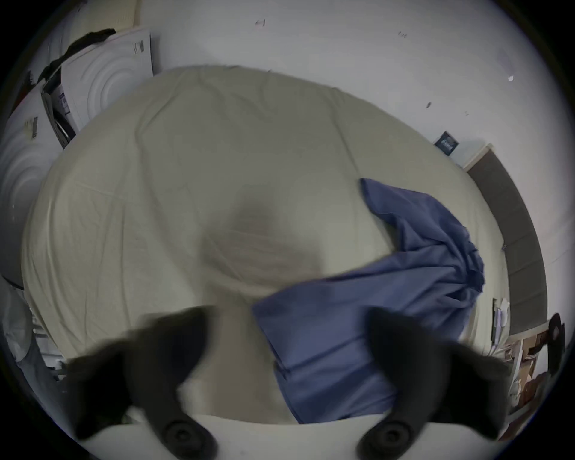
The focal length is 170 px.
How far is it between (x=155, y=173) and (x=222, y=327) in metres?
0.220

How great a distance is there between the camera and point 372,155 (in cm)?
32.3

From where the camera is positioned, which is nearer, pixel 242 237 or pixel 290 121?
pixel 242 237

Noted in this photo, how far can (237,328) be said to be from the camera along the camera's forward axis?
142 millimetres

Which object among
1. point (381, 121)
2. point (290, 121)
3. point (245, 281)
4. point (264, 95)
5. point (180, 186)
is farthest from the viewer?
point (381, 121)

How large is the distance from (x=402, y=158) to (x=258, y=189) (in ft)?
1.374

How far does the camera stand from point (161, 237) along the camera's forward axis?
157mm

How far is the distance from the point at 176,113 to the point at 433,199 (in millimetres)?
607

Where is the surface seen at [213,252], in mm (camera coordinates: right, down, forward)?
(-77, 22, 167)

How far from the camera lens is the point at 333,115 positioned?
0.376m

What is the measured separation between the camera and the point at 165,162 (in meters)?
0.197

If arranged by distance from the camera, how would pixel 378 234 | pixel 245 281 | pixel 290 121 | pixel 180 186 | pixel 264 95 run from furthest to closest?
pixel 264 95 > pixel 290 121 > pixel 378 234 > pixel 180 186 > pixel 245 281

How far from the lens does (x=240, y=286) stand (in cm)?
15.9

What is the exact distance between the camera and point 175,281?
14.5cm

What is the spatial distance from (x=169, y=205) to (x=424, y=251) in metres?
0.394

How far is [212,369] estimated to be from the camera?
118 mm

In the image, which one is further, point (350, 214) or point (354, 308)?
point (350, 214)

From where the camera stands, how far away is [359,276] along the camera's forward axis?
0.639ft

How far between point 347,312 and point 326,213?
0.125 meters

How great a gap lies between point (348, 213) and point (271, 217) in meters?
0.109

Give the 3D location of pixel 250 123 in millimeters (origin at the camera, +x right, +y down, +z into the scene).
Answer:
(-70, -202, 274)

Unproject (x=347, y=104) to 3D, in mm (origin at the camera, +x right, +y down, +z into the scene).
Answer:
(213, -449, 471)
